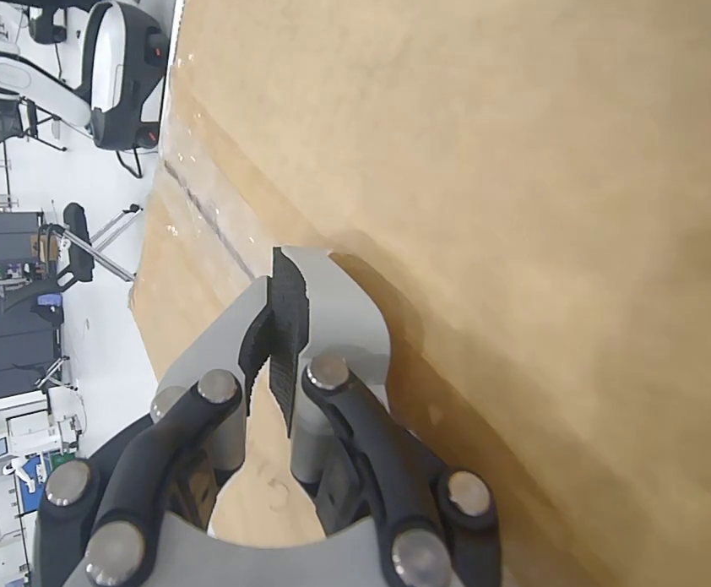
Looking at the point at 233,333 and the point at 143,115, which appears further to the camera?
the point at 143,115

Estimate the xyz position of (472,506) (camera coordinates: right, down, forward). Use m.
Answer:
(0.019, 0.036, 0.072)

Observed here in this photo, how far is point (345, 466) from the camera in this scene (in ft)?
0.261

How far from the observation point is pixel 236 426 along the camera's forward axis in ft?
0.274

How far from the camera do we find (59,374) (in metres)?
4.512

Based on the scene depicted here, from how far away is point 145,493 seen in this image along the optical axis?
2.39 inches

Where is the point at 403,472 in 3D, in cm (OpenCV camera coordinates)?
(0.8, 3.1, 7.2)

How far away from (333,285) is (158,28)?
2.205 m

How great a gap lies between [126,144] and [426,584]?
226.4 centimetres

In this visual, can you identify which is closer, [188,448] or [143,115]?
[188,448]

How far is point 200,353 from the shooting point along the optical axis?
0.093 meters

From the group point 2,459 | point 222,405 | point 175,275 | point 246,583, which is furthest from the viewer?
point 2,459

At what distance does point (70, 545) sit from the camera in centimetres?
5.5

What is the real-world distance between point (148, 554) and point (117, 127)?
2.190 m

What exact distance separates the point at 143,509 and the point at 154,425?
0.018 meters

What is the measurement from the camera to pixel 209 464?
79 millimetres

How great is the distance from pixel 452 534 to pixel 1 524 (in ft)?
23.977

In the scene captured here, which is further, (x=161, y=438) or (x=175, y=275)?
(x=175, y=275)

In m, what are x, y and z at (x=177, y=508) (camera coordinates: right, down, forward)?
(-0.032, 0.039, 0.068)

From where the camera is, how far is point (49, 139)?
3.506 m

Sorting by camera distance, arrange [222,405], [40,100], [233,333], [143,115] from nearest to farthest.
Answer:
[222,405] < [233,333] < [40,100] < [143,115]

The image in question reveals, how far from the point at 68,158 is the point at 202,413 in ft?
14.356

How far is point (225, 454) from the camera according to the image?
8.4 cm
